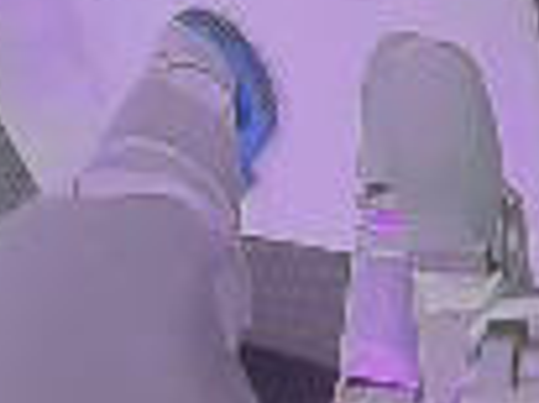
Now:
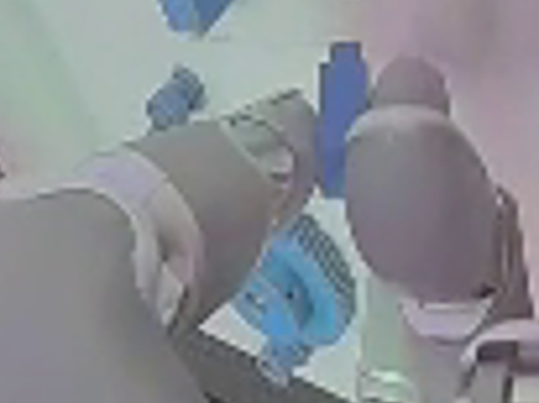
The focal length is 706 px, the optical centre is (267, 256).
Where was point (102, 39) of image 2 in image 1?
out of view
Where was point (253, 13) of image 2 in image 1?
out of view
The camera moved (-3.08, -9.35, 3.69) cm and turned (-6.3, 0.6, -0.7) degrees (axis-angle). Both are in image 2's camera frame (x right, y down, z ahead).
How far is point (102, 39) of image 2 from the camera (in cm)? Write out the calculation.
Match in image 1: out of view, so can't triangulate
Estimated depth ≈ 22.5 cm
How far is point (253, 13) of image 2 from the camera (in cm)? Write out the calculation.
Match in image 1: out of view, so can't triangulate
Estimated depth ≈ 16.5 cm
